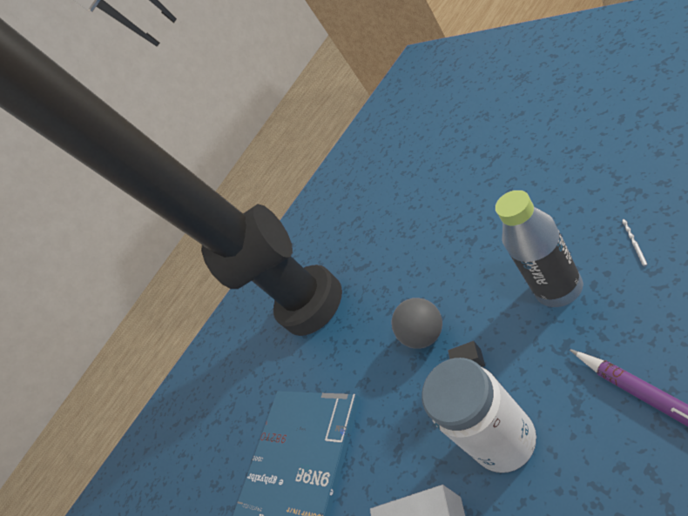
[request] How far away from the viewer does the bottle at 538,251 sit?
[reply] It's 0.455 m away.
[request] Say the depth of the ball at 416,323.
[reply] 0.543 m.
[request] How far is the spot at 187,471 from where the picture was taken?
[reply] I'd estimate 0.682 m.
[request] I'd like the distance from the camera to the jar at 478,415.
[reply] Around 0.380 m.
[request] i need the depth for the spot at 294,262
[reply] Close to 0.677 m.
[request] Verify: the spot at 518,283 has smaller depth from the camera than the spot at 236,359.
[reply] yes
